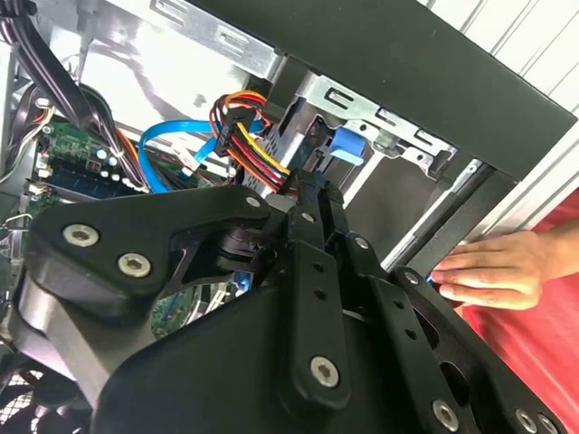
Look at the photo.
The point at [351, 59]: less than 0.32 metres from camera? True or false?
true

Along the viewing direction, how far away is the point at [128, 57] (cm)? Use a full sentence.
The z-distance from the camera to the point at [128, 57] is 27.9 centimetres.

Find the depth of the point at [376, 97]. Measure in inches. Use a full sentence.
From where the picture was taken, the point at [376, 97] is about 5.6 inches away.

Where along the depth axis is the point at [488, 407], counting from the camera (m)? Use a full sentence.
The camera is separated from the point at [488, 407] by 0.081 metres.

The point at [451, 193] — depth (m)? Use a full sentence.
From the lens, the point at [451, 193] is about 0.183 metres away.

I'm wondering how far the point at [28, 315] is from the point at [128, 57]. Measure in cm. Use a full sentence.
The distance of the point at [128, 57] from the point at [28, 315] is about 26.4 centimetres.

